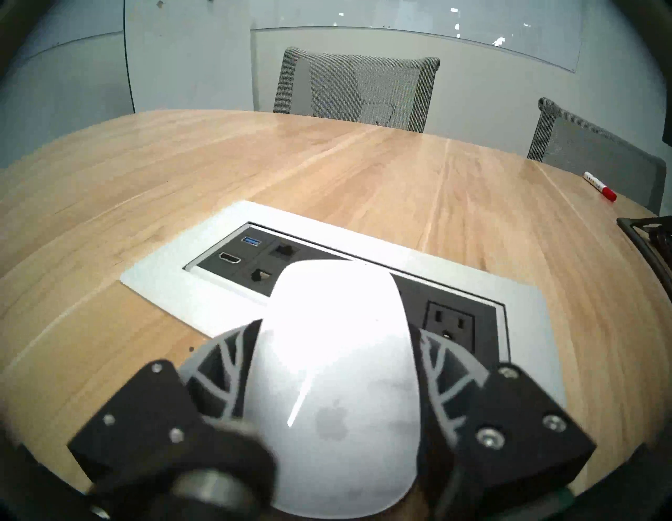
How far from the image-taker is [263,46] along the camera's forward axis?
86.17 inches

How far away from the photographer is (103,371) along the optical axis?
0.09 m

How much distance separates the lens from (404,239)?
0.645 ft

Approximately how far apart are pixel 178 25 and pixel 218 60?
0.47 metres

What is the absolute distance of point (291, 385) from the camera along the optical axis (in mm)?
84

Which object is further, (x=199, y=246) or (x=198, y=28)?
(x=198, y=28)

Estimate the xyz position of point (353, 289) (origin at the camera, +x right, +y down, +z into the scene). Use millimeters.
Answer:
(10, 16, 115)

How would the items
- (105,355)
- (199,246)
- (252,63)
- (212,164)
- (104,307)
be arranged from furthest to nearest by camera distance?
1. (252,63)
2. (212,164)
3. (199,246)
4. (104,307)
5. (105,355)

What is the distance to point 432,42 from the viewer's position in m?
1.67

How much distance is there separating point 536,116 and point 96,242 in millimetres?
2461

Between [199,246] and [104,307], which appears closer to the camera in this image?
[104,307]

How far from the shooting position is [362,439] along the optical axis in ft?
0.24

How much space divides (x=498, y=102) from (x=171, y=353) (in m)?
2.39

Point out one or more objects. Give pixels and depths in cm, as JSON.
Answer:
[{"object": "socket panel", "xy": [174, 279], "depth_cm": 14.3}, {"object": "mouse", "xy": [338, 381], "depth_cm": 8.5}]

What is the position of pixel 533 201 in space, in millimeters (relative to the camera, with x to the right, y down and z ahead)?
(257, -69, 295)

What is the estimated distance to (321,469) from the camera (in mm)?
68

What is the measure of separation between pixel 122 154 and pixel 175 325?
1.233 ft

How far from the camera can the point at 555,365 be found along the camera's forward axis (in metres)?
0.11
